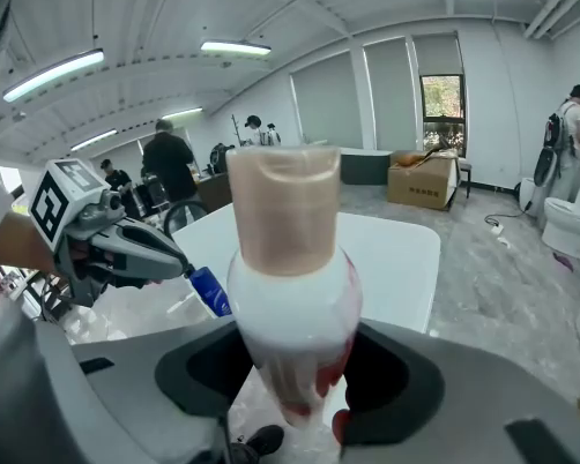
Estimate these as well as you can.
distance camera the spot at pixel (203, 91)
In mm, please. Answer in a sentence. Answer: The camera sees the spot at pixel (203, 91) at a depth of 3542 millimeters.
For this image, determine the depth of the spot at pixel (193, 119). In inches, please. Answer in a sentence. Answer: The camera sees the spot at pixel (193, 119) at a depth of 180.1 inches.
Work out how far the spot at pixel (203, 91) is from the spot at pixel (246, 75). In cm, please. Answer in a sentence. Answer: distance from the spot at pixel (203, 91) to the spot at pixel (246, 75) is roughly 121.1 centimeters
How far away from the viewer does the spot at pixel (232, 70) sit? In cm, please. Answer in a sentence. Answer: The range from the camera to the spot at pixel (232, 70) is 294.4 centimeters.
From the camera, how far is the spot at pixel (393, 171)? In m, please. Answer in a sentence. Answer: From the viewpoint of this photo, the spot at pixel (393, 171) is 1.960 meters away.
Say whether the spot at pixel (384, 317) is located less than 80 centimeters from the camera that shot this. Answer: Yes
